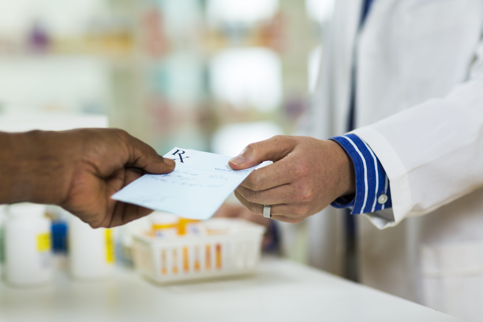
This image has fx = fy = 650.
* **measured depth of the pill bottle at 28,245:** 84.2 centimetres
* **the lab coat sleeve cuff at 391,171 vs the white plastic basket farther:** The white plastic basket
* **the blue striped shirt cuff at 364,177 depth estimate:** 70.4 centimetres
